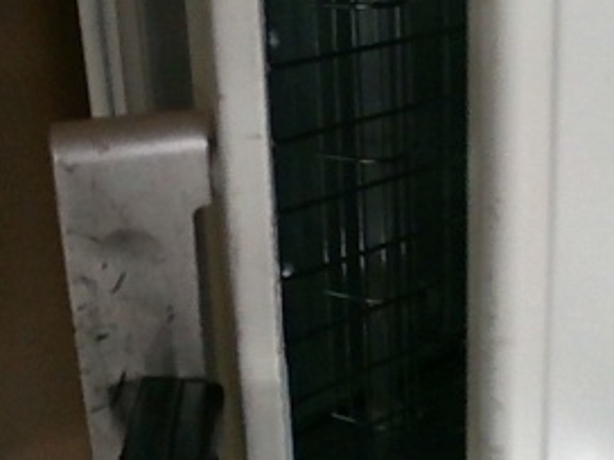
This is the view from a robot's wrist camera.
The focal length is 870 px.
how much further back is point (283,57) compared to point (143,104)
Use cm. Answer in JSON.
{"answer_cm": 7.6}
Out of the oven door at (170,28) and point (308,136), which is closer in? Answer in JSON.
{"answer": "oven door at (170,28)"}
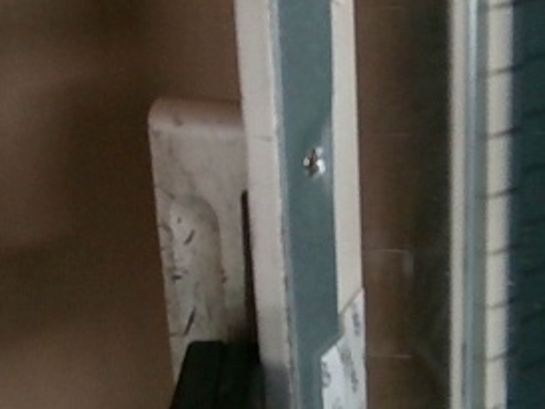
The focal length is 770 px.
how much further back is point (44,244) compared to point (222,170)
Use cm. Answer in JSON.
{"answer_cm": 11.1}
Out of point (456,86) and the oven door at (344,86), which is closer in? Answer in JSON.
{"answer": "oven door at (344,86)"}
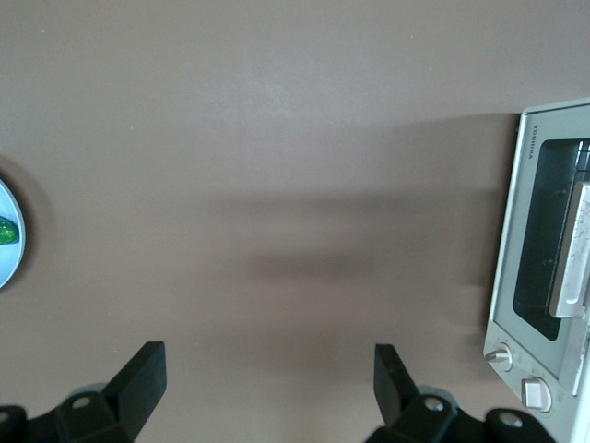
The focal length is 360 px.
how much further back is point (147,336) compared to the oven at (543,268)
Use cm. Answer in JSON.
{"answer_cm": 14.4}
Out of point (247,408) and point (574,83), which is closer in? Answer in JSON.
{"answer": "point (574,83)"}
